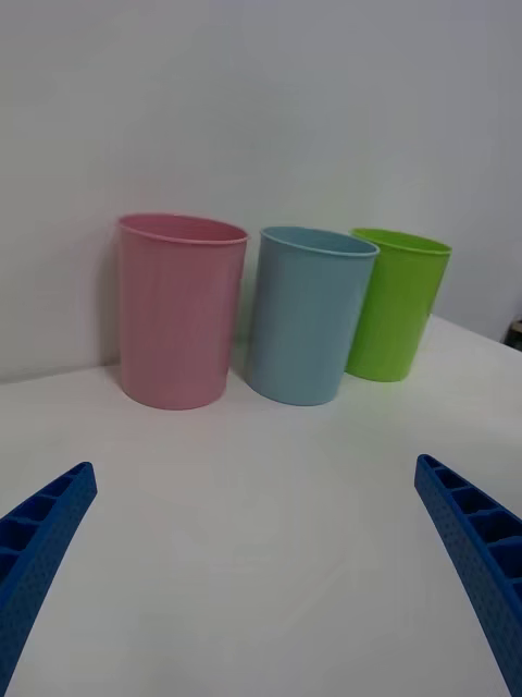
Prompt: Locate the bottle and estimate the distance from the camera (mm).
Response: can't see any bottle

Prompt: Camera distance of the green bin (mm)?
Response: approx. 648 millimetres

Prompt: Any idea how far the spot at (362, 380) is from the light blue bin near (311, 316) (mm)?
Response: approx. 213 millimetres

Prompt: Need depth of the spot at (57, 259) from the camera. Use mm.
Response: approx. 532 millimetres

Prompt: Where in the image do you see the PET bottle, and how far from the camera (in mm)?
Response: not in the image

